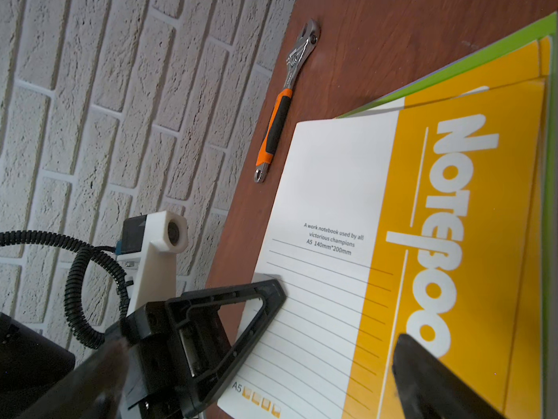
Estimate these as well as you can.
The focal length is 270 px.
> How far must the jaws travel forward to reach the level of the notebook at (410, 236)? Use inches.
2.7
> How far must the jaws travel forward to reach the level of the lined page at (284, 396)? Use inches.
1.8
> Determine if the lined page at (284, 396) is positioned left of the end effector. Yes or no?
no
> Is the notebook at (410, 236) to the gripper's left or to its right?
right
